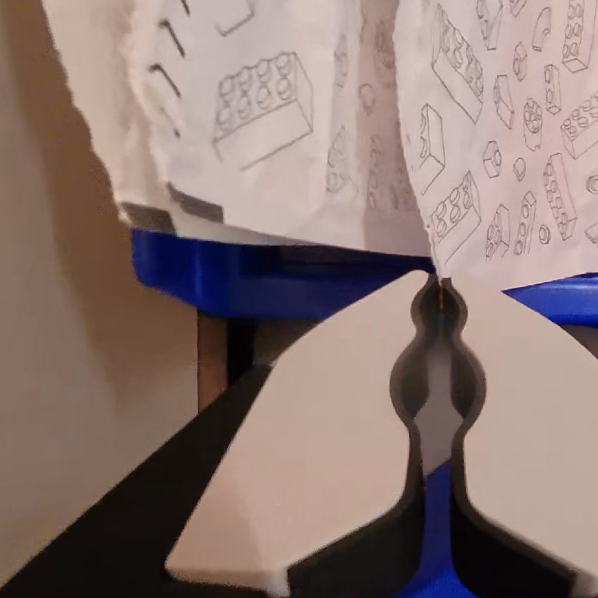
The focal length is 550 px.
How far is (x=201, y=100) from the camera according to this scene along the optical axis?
0.104 meters

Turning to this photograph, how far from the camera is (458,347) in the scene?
0.316 feet

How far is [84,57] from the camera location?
0.334 ft

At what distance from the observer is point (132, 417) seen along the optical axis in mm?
204

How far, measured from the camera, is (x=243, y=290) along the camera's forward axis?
0.181m

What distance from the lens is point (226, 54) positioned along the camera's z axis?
0.348ft

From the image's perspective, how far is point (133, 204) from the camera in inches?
4.08

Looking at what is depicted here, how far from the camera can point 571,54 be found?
0.563ft

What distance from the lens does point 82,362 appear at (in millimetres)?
206
